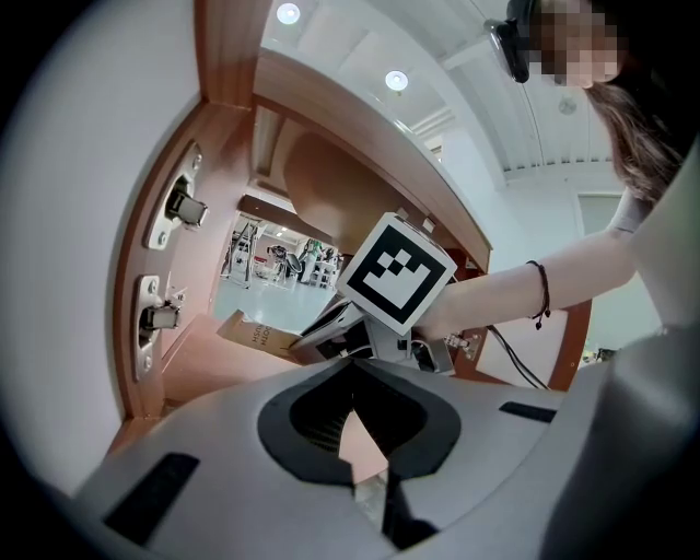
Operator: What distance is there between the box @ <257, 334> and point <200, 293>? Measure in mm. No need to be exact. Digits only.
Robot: 163
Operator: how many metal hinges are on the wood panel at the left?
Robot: two
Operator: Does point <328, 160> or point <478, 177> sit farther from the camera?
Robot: point <478, 177>
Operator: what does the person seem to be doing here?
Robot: reaching into a cabinet with a hand-held gripper
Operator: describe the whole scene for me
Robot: a fisheye view looks out past a grey gripper with black jaws, inside what looks like a reddish-brown wooden cabinet with metal hinges. a person with long hair and a dark bracelet is reaching in from the right, near a white cube with a black and white square marker on it. behind them is a bright room with a white ceiling, round lights and some equipment in the distance.
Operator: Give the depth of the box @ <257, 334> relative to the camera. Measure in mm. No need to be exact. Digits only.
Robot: 186
